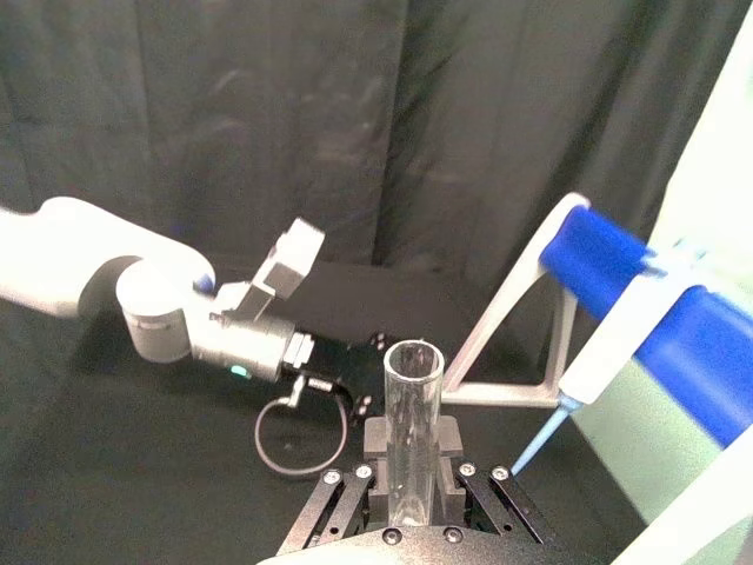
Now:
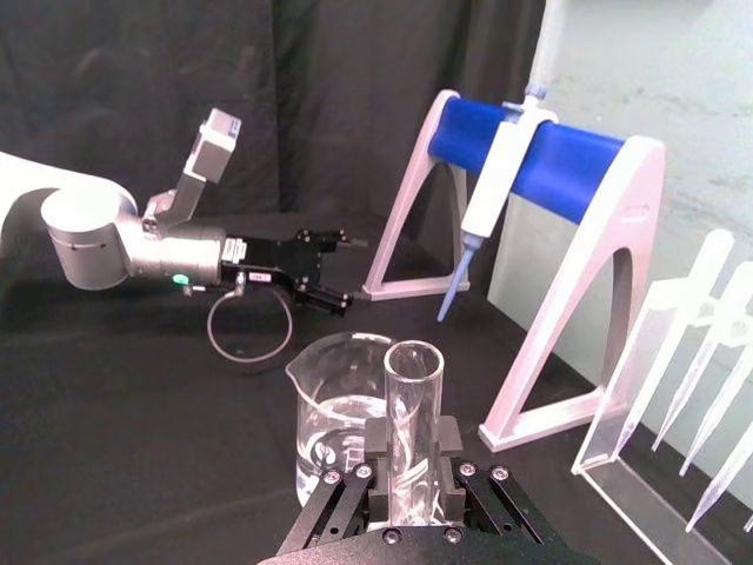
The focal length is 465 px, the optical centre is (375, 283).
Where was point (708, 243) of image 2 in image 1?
out of view
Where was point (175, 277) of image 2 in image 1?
[234, 367]
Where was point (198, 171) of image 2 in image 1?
[268, 283]
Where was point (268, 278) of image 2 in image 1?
[329, 387]
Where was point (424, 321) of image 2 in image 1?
[502, 440]
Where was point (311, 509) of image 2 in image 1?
on the gripper
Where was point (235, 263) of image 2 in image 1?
[297, 367]
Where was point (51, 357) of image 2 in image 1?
[109, 410]
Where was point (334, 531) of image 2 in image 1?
on the gripper
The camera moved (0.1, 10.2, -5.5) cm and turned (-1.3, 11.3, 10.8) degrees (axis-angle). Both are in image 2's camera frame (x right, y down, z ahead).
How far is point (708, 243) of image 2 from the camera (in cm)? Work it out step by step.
Same point in image 1: out of view, so can't triangulate
Depth by eye ≈ 29.8 cm
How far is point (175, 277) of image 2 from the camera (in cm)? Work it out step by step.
Same point in image 1: (234, 367)
Lens distortion: small
With the camera's turn undone = (234, 367) rotated by (1.3, -11.3, -10.8) degrees = (147, 398)
Disparity in y = 398 − 277 = 121 px
Pixels from centre = 398 − 283 = 115 px
Depth = (focal length × move down − pixels from centre × move ahead) / disparity = (465 × 10.2 − 115 × (-5.5)) / 121 = (4743 − (-632.5)) / 121 = 5375.5 / 121 = 44.4 cm
